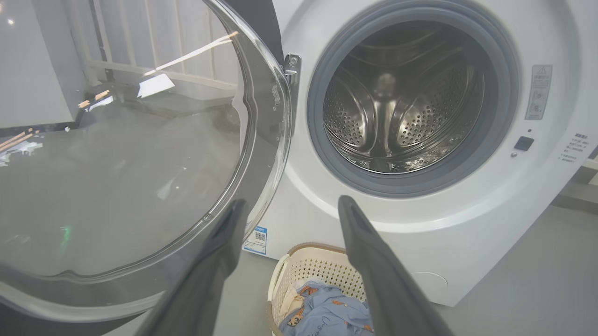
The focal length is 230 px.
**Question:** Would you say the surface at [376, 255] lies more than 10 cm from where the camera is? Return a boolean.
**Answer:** False

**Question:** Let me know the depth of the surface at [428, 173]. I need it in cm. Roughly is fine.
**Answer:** The surface at [428, 173] sits 44 cm from the camera.

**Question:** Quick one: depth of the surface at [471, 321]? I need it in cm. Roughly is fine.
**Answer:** From the viewpoint of this photo, the surface at [471, 321] is 56 cm away.

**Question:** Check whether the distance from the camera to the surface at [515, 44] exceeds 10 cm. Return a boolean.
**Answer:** True

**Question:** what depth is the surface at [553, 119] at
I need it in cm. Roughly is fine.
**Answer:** From the viewpoint of this photo, the surface at [553, 119] is 33 cm away.

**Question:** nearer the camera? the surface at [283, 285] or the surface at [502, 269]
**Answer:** From the camera's viewpoint, the closer of the surface at [283, 285] and the surface at [502, 269] is the surface at [283, 285].

